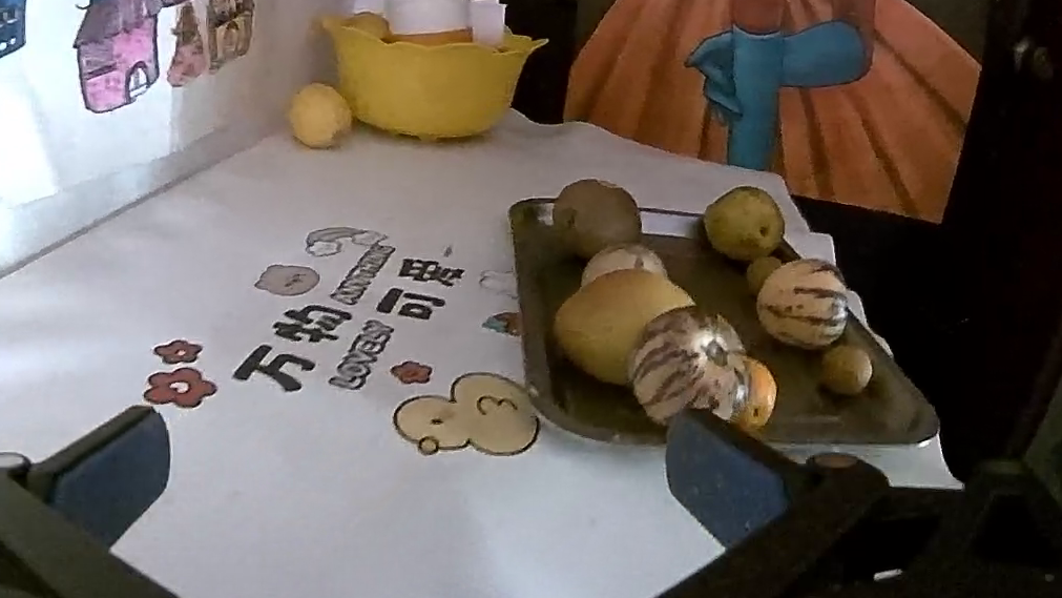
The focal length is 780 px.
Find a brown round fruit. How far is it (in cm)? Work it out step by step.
Location: (598, 218)
Edge pixels: (555, 229), (635, 202)
Span in pixels = √((635 − 555)² + (229 − 202)²) = 84 px
Real span ≈ 5.5 cm
Depth = focal length × real span ÷ span in pixels = 780 × 5.5 ÷ 84 = 51.1 cm
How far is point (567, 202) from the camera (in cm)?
48.8
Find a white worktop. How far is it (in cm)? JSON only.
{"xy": [244, 507], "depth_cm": 25.5}
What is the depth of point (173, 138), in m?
0.511
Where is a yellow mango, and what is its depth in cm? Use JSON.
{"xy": [606, 323], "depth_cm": 33.3}
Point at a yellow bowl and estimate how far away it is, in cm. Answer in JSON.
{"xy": [433, 91], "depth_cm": 68.3}
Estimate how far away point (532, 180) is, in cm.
65.2
